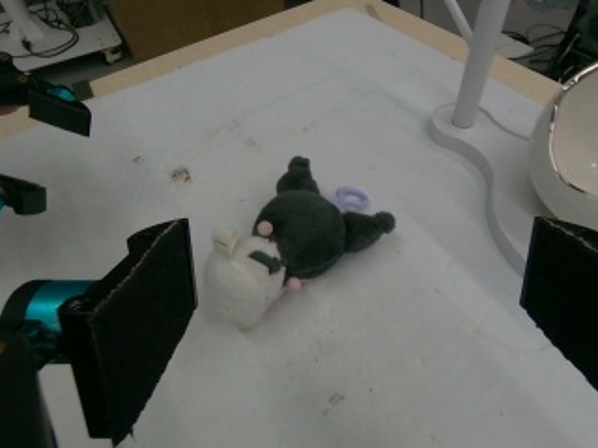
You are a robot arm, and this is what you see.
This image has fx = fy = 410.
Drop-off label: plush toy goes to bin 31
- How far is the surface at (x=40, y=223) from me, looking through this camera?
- 34.9 cm
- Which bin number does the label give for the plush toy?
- Bin 31
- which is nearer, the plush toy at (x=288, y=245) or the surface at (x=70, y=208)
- The plush toy at (x=288, y=245)
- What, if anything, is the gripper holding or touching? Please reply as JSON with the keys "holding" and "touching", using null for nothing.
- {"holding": null, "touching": null}
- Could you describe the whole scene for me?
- A dark and white stuffed toy lies on a white tabletop with a few scuffs and a pale wooden edge, with a small purple ring next to it. On the right are a white stand with an upright pole and a rounded white object with a shiny rim. Black gripper pads show at both sides, and cables can be seen on the floor in the background.
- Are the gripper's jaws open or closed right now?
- Wide open
